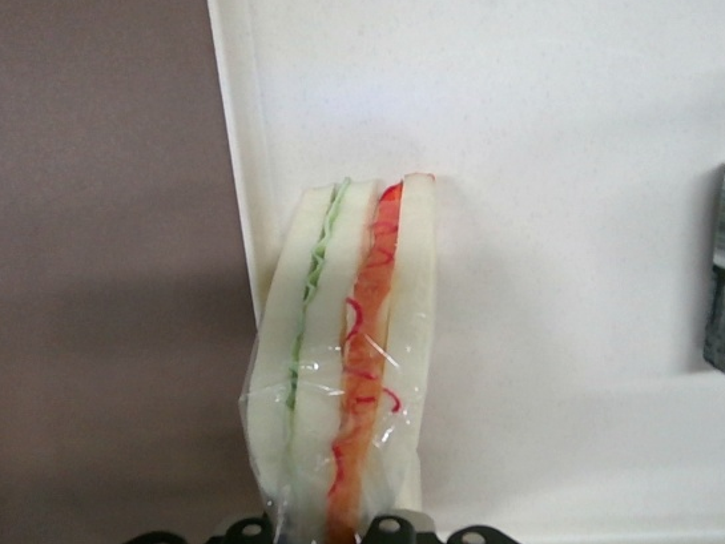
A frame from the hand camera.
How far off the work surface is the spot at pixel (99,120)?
0.0 in

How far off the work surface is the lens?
7.8 in

